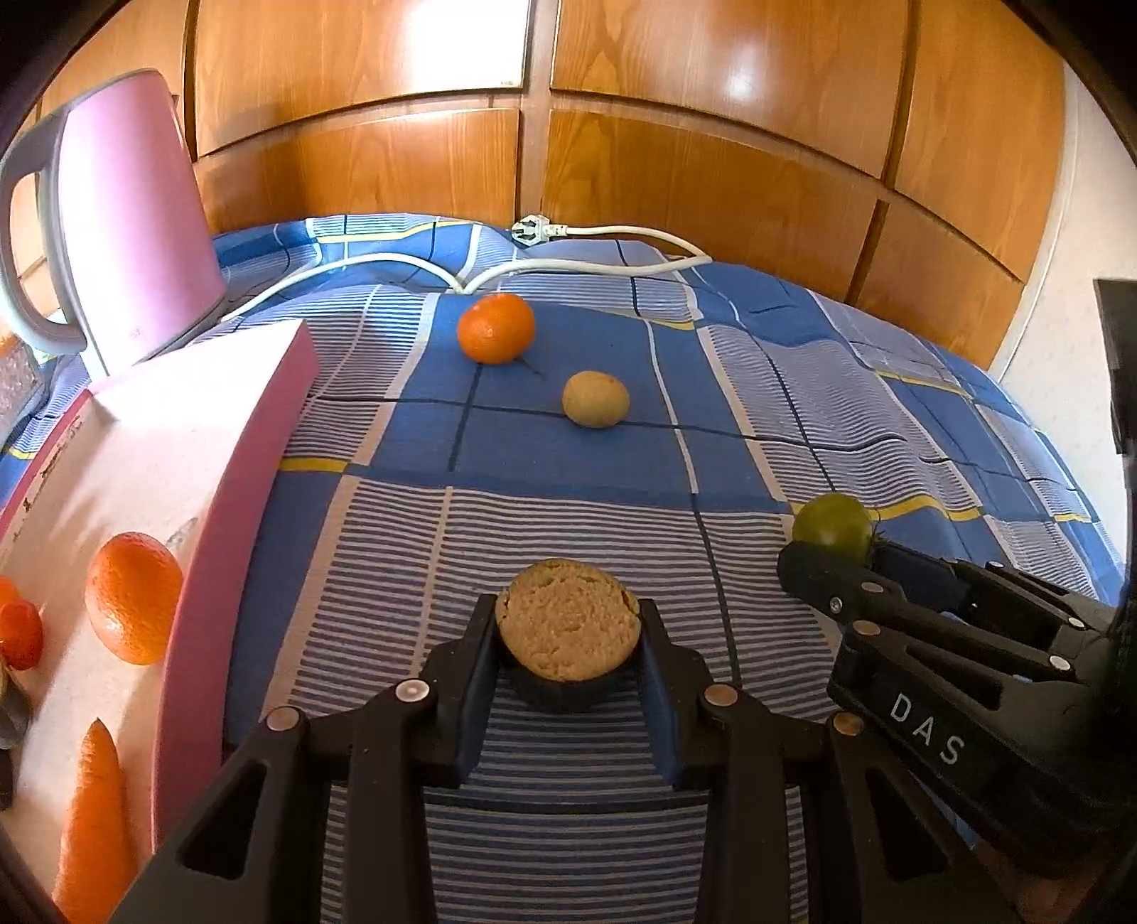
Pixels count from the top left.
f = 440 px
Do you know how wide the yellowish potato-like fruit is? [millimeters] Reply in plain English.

Best guess: 30 mm.

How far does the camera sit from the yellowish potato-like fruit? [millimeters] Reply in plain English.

The camera is 181 mm from the yellowish potato-like fruit.

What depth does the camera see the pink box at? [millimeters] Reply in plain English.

The depth is 109 mm.

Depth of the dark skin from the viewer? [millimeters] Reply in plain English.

98 mm.

